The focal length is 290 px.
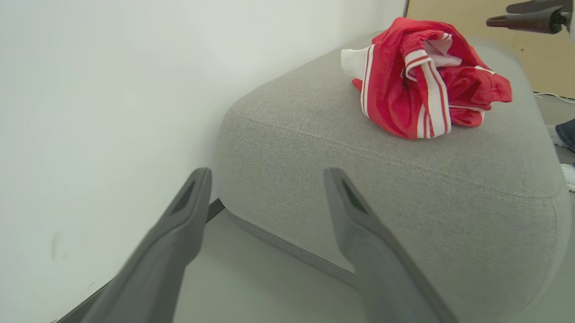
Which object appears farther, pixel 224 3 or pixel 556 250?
pixel 224 3

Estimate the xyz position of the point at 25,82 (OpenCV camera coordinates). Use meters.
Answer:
(-0.323, -0.097, 0.318)

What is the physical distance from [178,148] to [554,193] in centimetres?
59.2

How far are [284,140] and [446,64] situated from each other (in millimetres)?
253

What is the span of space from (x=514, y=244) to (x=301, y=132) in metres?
0.303

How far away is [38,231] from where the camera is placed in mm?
396

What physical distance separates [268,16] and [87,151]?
491 millimetres

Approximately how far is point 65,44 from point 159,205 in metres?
0.349

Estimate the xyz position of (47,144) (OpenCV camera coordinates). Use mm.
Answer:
(-328, -22, 364)

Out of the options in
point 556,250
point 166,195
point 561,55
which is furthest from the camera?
point 561,55

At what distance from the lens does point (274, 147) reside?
0.479 metres

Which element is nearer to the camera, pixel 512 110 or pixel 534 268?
pixel 534 268

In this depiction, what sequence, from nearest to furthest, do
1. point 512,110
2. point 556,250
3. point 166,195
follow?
point 556,250, point 512,110, point 166,195

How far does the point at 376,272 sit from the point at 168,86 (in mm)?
514

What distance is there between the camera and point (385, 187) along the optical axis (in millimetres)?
399

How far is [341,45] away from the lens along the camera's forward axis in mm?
1053

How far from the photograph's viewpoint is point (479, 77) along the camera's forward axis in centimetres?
34.7

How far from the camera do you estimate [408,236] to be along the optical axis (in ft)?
1.316

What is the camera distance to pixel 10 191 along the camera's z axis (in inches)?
13.64

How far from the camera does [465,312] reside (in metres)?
0.411

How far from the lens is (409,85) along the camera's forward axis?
1.239 feet

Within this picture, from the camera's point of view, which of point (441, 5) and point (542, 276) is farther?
point (441, 5)

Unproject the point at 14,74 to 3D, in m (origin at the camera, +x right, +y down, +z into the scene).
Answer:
(-0.326, -0.103, 0.305)
